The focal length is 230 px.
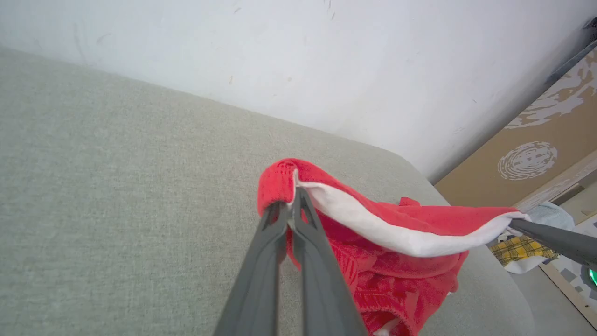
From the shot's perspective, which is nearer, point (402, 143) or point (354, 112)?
point (354, 112)

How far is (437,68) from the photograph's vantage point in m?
0.638

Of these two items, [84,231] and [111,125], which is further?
[111,125]

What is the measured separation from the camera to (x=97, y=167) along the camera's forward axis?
0.184 m

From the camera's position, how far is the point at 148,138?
0.767 feet

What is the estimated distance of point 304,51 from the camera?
502 mm

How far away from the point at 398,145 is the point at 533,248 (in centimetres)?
88.7

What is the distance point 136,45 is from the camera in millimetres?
402

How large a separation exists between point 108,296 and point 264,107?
1.668 feet

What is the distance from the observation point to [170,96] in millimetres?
325

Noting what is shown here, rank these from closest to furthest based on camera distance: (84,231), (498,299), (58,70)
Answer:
1. (84,231)
2. (58,70)
3. (498,299)

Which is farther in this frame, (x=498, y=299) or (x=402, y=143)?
(x=402, y=143)

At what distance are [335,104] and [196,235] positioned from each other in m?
0.544

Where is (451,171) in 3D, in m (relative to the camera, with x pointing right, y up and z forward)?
(0.748, 0.035, 1.116)

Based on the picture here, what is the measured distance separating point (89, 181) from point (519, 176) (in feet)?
3.725

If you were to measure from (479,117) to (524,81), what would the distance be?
0.181 metres

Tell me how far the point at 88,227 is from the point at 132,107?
0.170 meters

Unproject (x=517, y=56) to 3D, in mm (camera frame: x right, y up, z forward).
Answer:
(693, 389, 690)

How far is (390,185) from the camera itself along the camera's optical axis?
45.1 cm

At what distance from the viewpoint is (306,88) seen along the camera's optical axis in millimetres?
570

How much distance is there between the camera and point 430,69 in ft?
2.086

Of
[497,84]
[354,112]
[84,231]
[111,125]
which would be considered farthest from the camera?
[497,84]

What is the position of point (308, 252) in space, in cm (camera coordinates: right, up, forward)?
(0.3, -2.3, 7.2)
